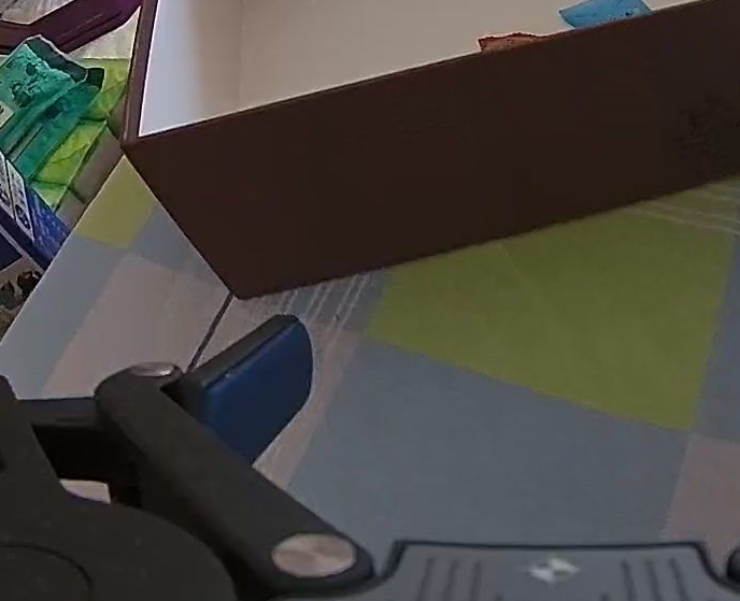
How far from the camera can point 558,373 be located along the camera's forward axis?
327mm

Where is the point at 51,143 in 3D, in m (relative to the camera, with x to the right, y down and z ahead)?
(-0.329, -0.141, 0.761)

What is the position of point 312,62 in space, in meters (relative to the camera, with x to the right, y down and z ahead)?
(-0.036, -0.137, 0.455)

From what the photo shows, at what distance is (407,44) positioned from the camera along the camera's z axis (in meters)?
0.442

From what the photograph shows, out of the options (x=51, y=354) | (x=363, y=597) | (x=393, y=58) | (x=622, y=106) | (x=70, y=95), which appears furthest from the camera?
(x=70, y=95)

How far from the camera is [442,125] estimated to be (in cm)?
29.1

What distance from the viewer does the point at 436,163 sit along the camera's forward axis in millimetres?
311

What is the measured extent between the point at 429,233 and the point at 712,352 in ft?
0.433

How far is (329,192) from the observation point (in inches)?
12.62

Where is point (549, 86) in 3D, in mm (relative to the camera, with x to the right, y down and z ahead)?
(64, -77, 278)

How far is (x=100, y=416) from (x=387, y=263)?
279 mm

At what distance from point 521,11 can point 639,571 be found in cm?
41.8

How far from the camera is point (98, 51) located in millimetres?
988

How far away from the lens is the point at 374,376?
34.9 cm

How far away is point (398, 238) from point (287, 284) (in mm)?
60

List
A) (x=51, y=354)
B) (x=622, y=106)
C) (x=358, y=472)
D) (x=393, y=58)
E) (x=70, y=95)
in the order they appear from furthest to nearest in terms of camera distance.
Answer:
(x=70, y=95) > (x=393, y=58) > (x=51, y=354) > (x=358, y=472) > (x=622, y=106)

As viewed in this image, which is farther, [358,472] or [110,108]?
[110,108]

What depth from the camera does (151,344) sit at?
0.388 m

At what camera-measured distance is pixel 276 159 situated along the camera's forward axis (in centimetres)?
30.0

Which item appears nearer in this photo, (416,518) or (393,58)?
(416,518)

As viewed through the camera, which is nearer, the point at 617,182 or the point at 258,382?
the point at 258,382

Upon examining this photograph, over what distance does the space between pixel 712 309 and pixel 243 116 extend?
206mm

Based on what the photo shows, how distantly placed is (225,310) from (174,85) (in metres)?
0.108
